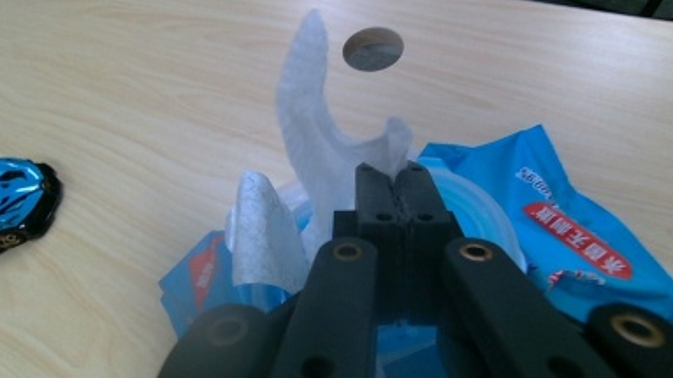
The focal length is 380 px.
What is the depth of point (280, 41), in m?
0.332
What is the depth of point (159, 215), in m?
0.265
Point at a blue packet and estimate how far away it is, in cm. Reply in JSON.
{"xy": [594, 268], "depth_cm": 16.1}
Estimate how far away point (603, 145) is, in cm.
23.9
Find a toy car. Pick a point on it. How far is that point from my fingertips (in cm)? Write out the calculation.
Where the fingertips would meet: pixel (384, 188), depth ≈ 11.2 cm
Toy car: pixel (21, 189), depth ≈ 27.0 cm
Ahead = object depth - fingertip depth = 27.0 - 11.2 = 15.8 cm
Right of the fingertips ≈ -24.6 cm
Down from the fingertips ≈ 1.0 cm
Total distance = sqrt(ahead^2 + right^2 + down^2) = sqrt(15.8^2 + (-24.6)^2 + 1.0^2) = 29.3 cm
